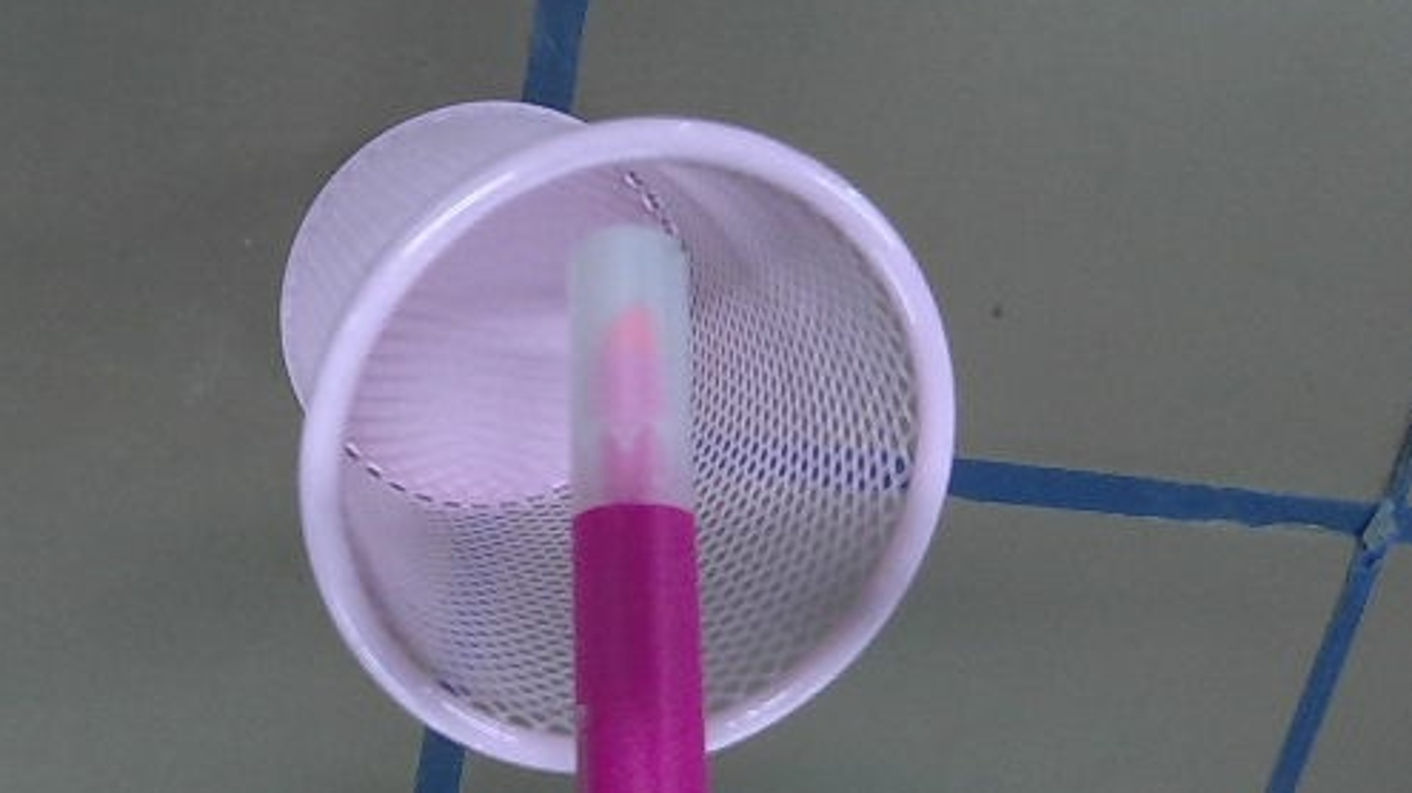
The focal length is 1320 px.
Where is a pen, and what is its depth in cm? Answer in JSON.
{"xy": [643, 611], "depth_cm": 15.7}
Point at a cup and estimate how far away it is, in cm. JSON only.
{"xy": [897, 395], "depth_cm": 18.6}
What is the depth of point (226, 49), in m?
0.234
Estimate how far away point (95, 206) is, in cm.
23.7
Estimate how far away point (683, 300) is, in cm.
17.7
